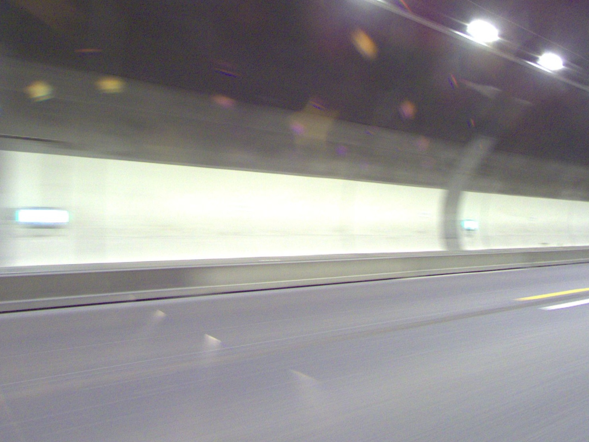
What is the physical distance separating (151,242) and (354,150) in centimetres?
850

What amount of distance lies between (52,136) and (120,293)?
6.10 metres

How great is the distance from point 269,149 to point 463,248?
12.6 meters

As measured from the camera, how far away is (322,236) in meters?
15.9

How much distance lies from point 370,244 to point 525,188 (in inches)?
490

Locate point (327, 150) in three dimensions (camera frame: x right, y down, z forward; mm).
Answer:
(1233, -2585, 15023)

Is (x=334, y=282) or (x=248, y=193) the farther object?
(x=248, y=193)

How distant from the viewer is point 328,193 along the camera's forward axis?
52.5 feet

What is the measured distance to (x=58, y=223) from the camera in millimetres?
10595

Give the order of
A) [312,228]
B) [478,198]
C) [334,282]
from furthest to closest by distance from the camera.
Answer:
1. [478,198]
2. [312,228]
3. [334,282]

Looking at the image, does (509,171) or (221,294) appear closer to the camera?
(221,294)

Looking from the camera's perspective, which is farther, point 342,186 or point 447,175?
point 447,175

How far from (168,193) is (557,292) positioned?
10.7 metres

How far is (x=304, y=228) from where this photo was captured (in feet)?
50.7

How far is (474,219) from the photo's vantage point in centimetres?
2183

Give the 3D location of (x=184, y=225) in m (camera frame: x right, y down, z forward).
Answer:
(-3.64, 0.16, 12.68)

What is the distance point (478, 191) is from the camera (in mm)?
21460

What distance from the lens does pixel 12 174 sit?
9919mm

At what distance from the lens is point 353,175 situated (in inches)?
647

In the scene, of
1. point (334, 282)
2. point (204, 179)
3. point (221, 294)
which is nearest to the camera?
point (221, 294)

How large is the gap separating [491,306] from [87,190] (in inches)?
414

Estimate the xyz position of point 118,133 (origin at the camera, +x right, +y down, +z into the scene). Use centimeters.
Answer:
(-507, -242, 1095)

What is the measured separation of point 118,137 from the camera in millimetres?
10996
